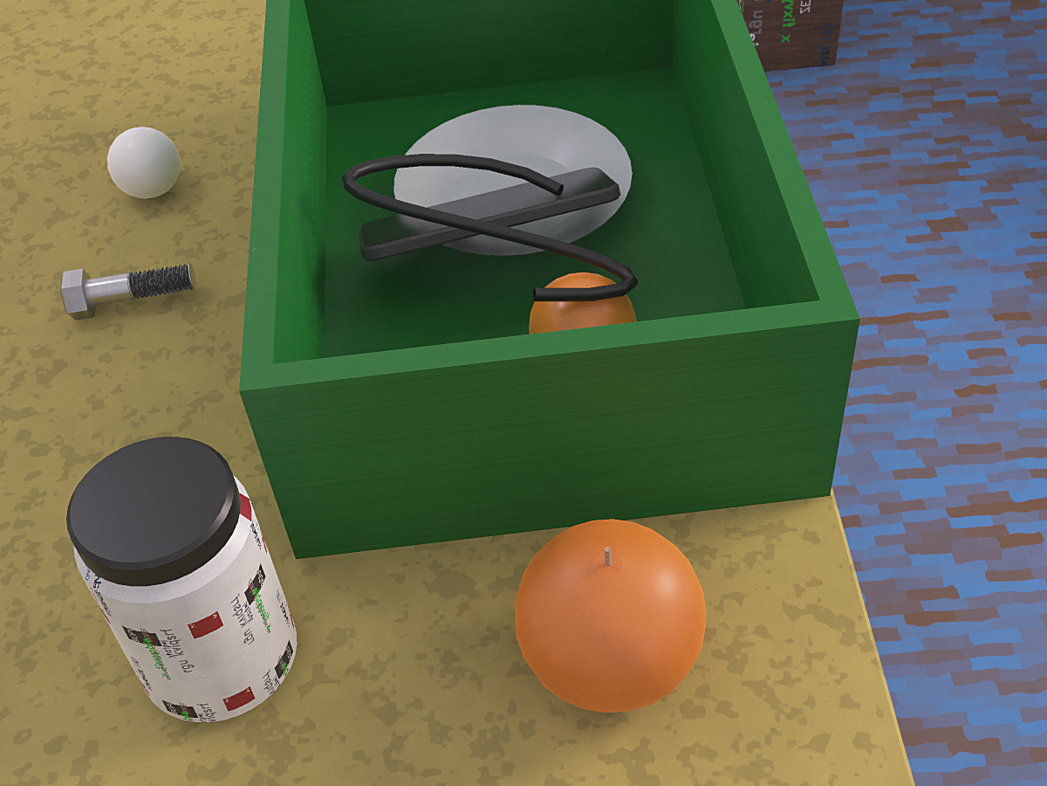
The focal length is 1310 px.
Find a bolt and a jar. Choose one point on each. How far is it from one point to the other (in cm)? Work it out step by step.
Bolt: at (119, 287), depth ≈ 74.7 cm
Jar: at (183, 577), depth ≈ 50.2 cm
Gap in the image plane ≈ 16.4 cm
Depth gap = 74.7 − 50.2 = 24.5 cm
Straight-line distance = √(gap in the image plane² + depth gap²) = √(16.4² + 24.5²) = 29.5 cm
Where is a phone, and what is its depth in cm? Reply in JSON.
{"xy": [489, 210], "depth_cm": 71.5}
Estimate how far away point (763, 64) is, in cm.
212.5
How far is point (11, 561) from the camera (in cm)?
64.3
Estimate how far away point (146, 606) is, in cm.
50.3
